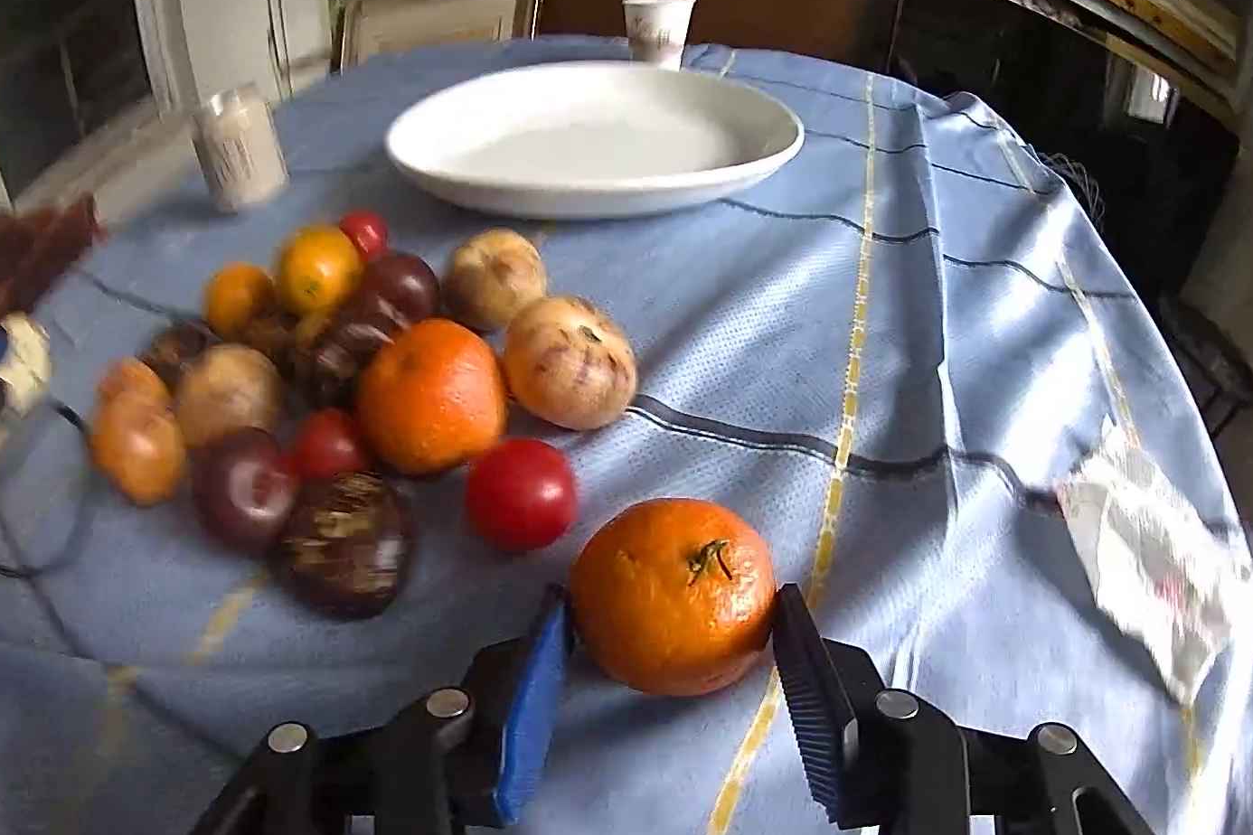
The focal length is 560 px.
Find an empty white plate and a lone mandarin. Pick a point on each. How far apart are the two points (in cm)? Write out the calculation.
Empty white plate: pixel (596, 136), depth ~ 32.8 cm
Lone mandarin: pixel (674, 597), depth ~ 10.4 cm
Difference in the image plane ~ 24.8 cm
Depth difference = 32.8 - 10.4 = 22.4 cm
Total distance = sqrt(difference in the image plane**2 + depth difference**2) = sqrt(24.8**2 + 22.4**2) = 33.4 cm
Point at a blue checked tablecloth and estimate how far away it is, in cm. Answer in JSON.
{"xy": [926, 349], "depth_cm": 21.2}
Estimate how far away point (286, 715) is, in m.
0.106
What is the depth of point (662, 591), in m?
0.104
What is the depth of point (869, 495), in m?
0.171
